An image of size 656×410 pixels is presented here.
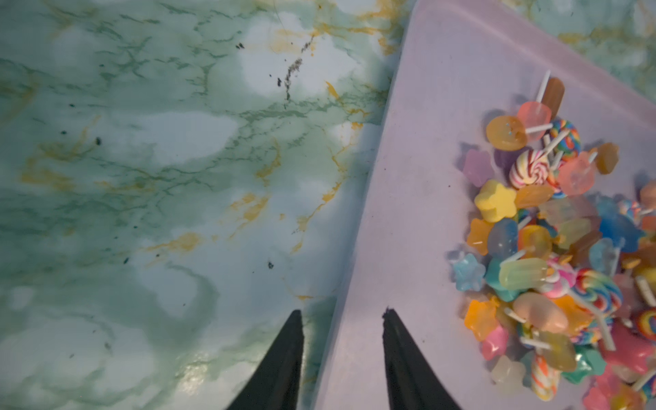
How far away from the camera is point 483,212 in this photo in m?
0.143

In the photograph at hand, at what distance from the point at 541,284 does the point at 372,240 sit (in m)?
0.102

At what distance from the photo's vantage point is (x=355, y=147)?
0.424ft

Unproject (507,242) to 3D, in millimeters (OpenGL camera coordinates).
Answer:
(100, -28, -136)

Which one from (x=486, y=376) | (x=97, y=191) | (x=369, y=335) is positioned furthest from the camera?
(x=486, y=376)

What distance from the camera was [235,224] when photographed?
11.3 cm

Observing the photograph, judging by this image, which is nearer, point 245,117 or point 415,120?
point 245,117

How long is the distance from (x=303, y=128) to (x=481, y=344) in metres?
0.166

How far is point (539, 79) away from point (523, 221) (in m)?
0.099

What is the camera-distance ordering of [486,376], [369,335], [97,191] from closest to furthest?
[97,191]
[369,335]
[486,376]

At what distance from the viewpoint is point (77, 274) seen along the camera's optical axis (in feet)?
0.319

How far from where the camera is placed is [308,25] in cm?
12.5

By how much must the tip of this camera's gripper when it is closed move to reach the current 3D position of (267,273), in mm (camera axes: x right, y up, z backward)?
(-37, 12, -21)

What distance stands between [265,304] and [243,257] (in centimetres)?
2.5

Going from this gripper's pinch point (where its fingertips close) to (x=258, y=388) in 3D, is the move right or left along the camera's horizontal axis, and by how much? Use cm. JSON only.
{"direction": "left", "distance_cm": 2.2}

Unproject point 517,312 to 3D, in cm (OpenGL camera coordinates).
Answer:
(10.5, -6.6, -13.5)

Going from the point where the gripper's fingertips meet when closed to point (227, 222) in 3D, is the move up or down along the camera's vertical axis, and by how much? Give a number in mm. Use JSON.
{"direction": "up", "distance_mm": 37}

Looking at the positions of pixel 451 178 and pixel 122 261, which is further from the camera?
pixel 451 178

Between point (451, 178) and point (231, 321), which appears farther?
point (451, 178)

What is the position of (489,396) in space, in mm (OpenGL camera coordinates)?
(96, -123, -147)

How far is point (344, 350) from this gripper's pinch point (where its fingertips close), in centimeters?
3.9

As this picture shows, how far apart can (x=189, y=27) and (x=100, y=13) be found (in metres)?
0.035

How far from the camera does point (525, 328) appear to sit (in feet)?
0.462

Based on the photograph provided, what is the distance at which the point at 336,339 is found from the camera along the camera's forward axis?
12.2 centimetres

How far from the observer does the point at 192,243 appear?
0.108m

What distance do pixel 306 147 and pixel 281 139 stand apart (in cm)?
1.3

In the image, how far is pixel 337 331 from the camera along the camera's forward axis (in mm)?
122
